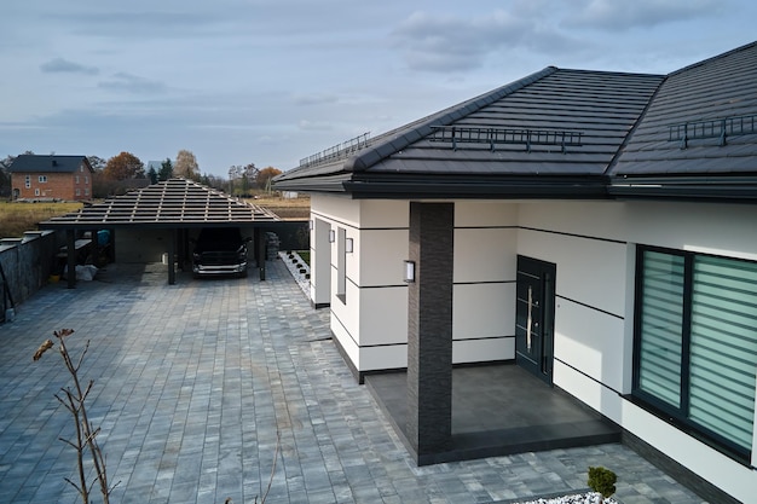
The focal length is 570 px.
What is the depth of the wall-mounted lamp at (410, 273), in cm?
634.0
